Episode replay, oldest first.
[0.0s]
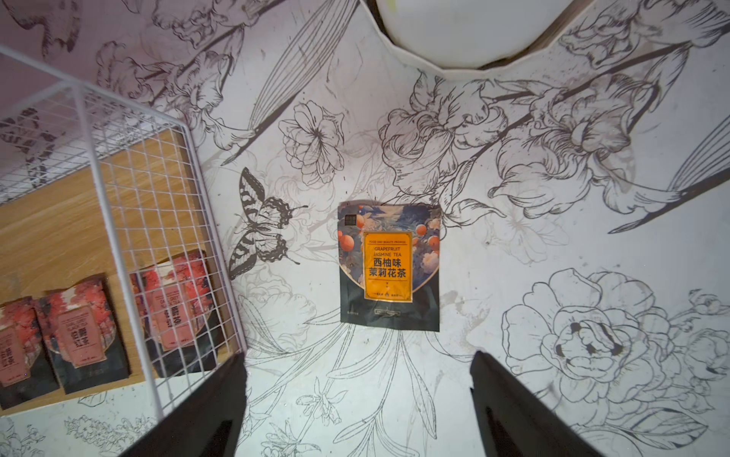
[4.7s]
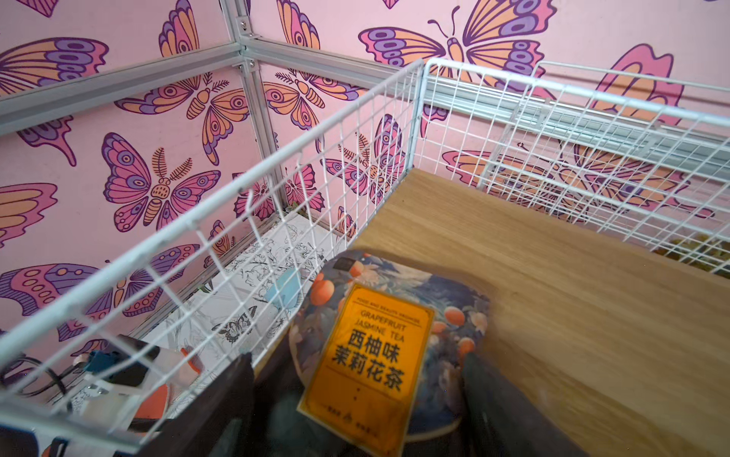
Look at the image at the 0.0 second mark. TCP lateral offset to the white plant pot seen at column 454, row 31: Right by 5 cm
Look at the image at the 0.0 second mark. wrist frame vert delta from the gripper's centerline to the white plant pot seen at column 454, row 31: Up by 11 cm
